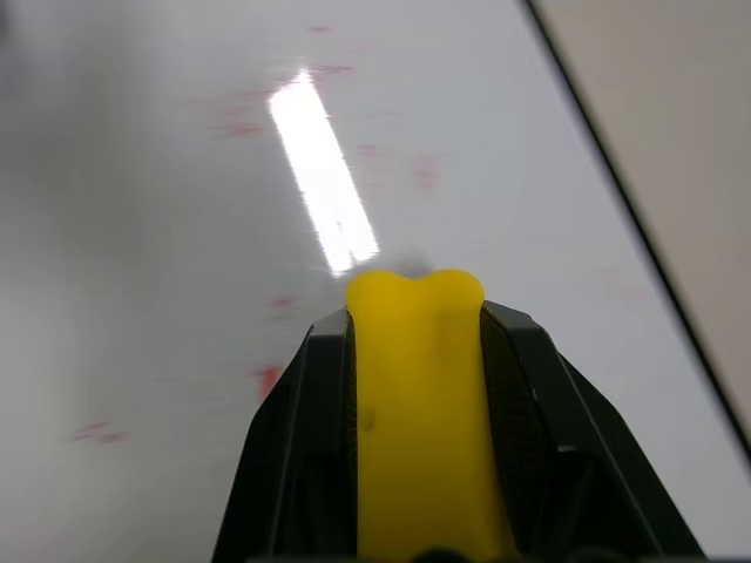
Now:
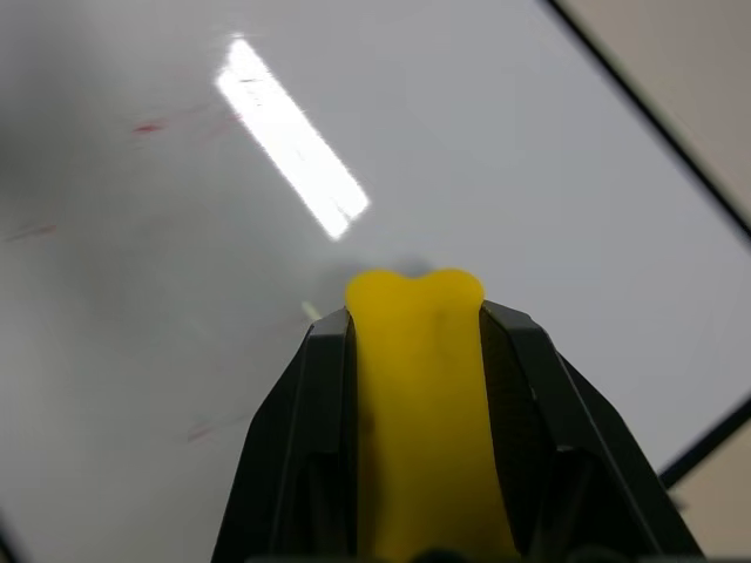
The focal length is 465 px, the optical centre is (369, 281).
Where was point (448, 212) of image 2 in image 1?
hidden
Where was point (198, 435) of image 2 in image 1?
out of view
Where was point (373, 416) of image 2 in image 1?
moved
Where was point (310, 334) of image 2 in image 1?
on the gripper
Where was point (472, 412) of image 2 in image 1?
moved
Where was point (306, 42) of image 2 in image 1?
hidden
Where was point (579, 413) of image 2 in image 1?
on the gripper
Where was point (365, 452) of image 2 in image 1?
moved
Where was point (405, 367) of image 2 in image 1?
moved
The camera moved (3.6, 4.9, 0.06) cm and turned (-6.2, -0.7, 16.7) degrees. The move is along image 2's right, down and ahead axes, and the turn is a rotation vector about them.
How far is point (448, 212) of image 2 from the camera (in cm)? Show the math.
In image 1: hidden, so can't triangulate
Depth by eye ≈ 12.3 cm
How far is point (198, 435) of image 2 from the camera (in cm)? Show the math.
In image 1: out of view, so can't triangulate
Depth by eye ≈ 10.7 cm
